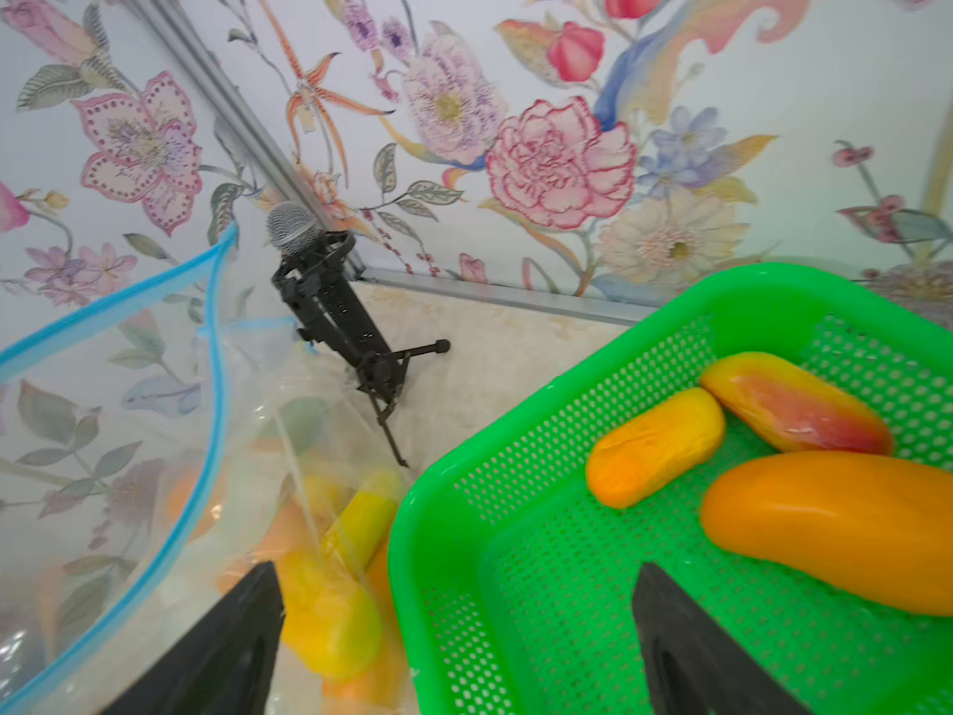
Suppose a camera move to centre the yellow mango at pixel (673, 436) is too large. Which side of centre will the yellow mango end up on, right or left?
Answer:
Left
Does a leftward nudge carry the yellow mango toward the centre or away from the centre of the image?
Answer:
Toward the centre
